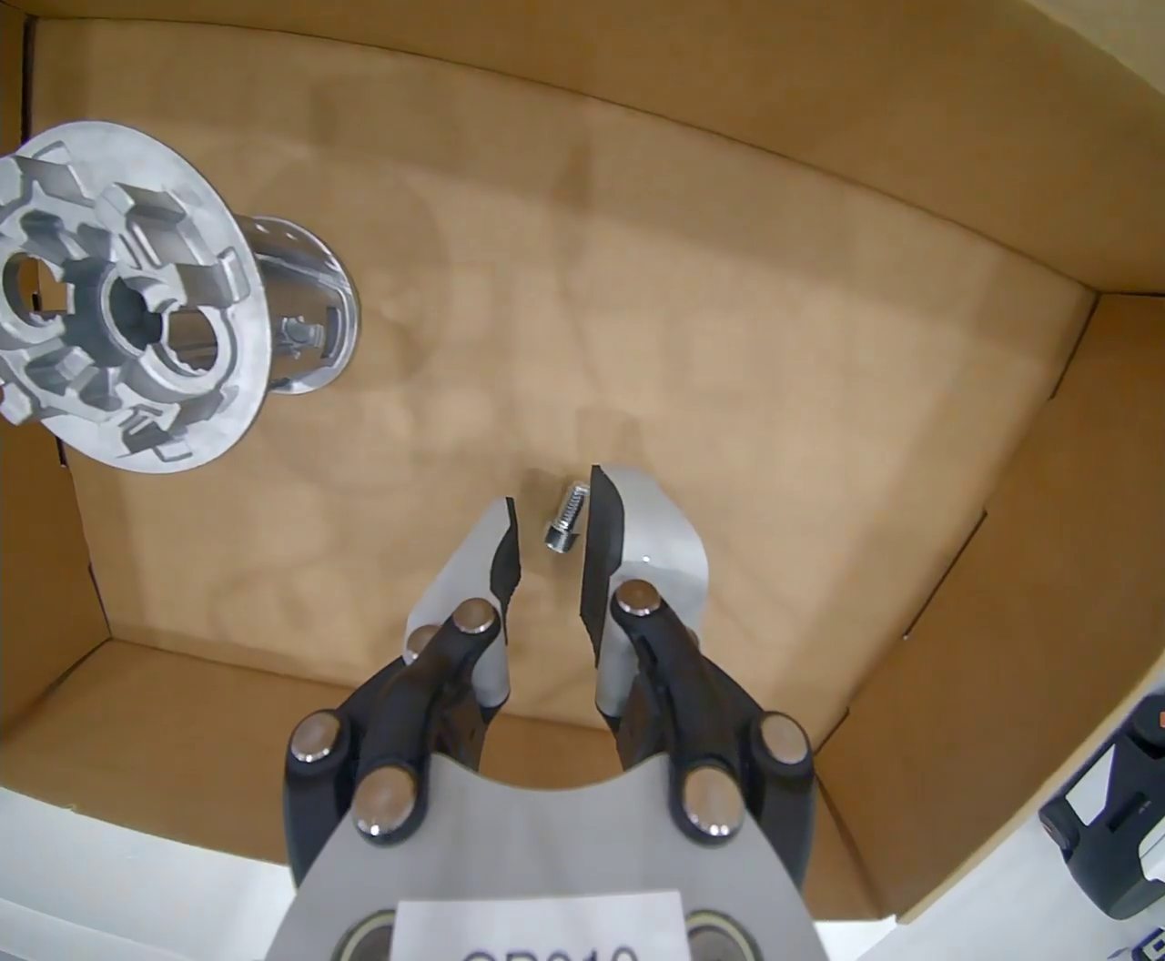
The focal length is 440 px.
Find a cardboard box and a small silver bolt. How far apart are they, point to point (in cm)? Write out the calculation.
Cardboard box: pixel (856, 291), depth ≈ 12.1 cm
Small silver bolt: pixel (560, 539), depth ≈ 14.0 cm
Difference in the image plane ≈ 11.3 cm
Depth difference = 14.0 - 12.1 = 1.9 cm
Distance = sqrt(difference in the image plane^2 + depth difference^2) = sqrt(11.3^2 + 1.9^2) = 11.5 cm
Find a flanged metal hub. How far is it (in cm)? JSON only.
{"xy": [187, 308], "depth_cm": 6.8}
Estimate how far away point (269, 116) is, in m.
0.101
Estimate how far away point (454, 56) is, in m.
0.090
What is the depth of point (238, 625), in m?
0.161
